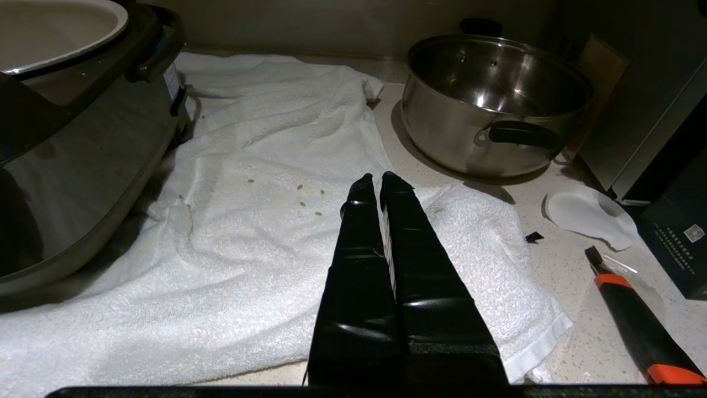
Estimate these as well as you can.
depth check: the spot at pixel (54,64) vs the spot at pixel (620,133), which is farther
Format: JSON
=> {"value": "spot at pixel (620,133)"}
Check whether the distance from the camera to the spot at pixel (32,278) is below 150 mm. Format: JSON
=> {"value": false}
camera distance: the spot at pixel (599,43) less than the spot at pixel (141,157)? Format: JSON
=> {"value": false}
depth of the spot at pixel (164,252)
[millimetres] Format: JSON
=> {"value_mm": 356}
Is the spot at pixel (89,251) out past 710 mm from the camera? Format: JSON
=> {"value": false}
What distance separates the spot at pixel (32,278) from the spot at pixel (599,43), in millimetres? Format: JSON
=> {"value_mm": 674}
